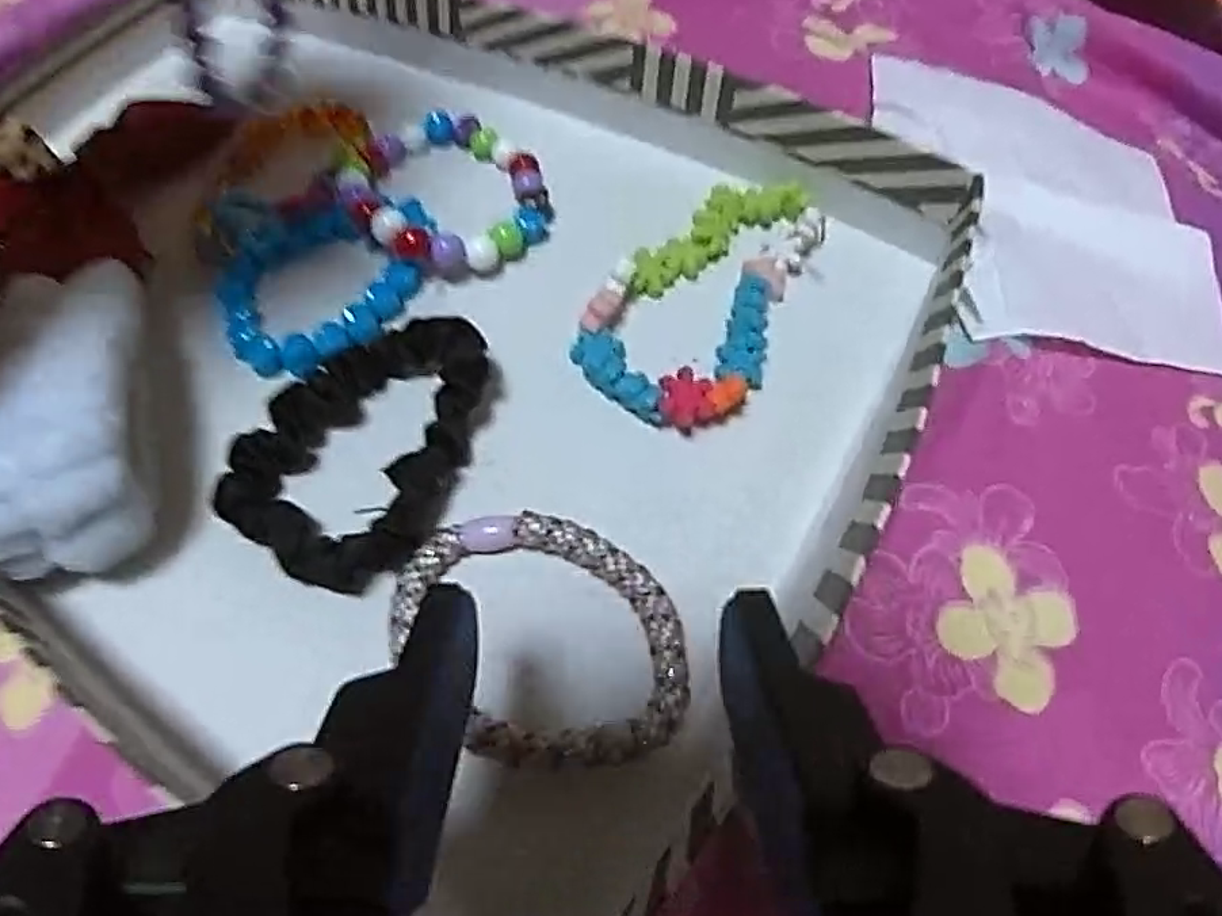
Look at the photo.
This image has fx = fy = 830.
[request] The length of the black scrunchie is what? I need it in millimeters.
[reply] 70 millimetres
